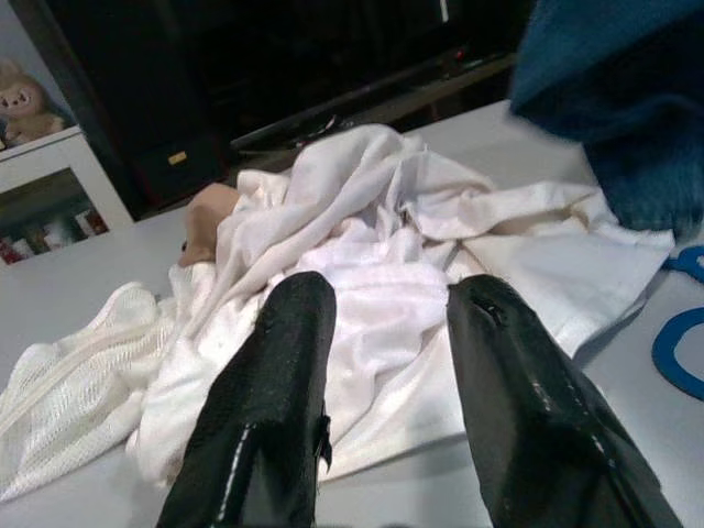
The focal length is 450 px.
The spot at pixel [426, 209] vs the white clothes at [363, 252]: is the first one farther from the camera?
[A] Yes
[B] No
[A]
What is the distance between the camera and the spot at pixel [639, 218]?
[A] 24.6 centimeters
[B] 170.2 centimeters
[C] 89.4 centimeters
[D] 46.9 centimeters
[A]
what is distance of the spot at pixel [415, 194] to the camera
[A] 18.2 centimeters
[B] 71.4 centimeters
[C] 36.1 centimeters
[C]
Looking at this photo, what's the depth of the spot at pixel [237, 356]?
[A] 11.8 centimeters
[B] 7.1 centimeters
[B]
